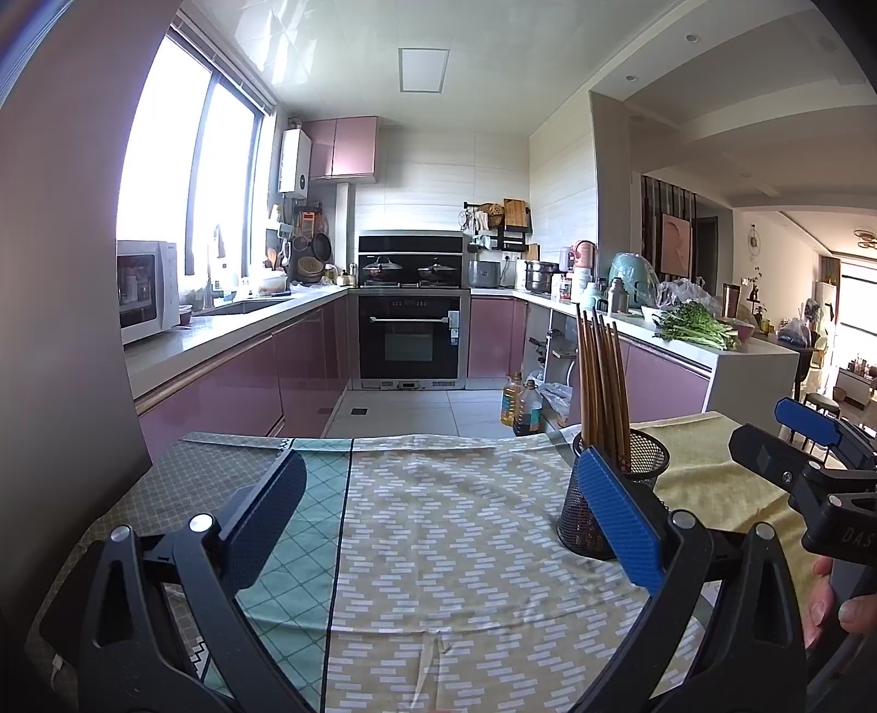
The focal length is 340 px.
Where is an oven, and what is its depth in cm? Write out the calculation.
Location: (412, 335)
Edges: (352, 338), (468, 338)
Apparent size = 468 − 352 = 116 px
Real size ≈ 87.9 cm
Distance = focal length × real size / apparent size = 340 × 87.9 / 116 = 257.6 cm
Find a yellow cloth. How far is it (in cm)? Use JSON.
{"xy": [701, 481], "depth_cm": 31.9}
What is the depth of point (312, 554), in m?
0.243
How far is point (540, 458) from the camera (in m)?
0.416
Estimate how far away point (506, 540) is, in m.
0.277
